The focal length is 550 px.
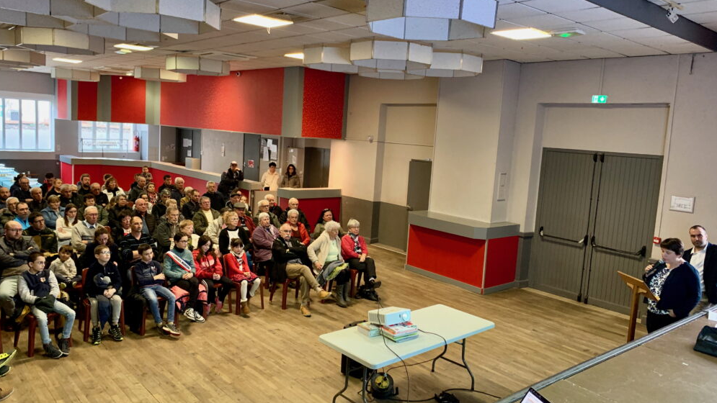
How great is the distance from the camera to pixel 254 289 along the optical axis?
6.95 meters

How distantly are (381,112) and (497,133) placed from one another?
312 cm

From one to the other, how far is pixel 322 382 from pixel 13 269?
135 inches

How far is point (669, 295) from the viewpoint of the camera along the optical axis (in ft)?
16.8

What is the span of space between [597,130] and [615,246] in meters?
1.71

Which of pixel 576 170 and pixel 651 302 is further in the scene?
pixel 576 170

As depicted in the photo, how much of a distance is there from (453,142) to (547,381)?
19.7ft

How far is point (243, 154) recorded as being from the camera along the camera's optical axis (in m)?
14.0

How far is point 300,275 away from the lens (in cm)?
726

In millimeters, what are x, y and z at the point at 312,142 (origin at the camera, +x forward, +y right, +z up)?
(12559, -1053, 1340)

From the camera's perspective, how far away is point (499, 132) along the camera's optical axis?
8.58 m

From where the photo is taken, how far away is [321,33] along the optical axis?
22.5 ft

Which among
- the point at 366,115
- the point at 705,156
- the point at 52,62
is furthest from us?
the point at 52,62

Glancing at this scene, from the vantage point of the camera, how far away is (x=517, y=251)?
8965 mm

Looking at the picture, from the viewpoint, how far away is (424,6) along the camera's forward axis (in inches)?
141

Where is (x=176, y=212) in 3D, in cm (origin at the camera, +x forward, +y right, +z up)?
(736, -243, -15)

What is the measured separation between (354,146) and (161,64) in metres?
4.93

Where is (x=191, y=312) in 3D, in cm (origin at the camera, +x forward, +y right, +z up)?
(650, -198, -132)

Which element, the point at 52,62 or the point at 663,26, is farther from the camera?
the point at 52,62

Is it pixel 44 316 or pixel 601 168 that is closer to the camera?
pixel 44 316

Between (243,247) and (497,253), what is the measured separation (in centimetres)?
404

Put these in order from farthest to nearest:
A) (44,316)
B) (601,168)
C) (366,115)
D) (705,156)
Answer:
1. (366,115)
2. (601,168)
3. (705,156)
4. (44,316)

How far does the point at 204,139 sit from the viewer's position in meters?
15.8
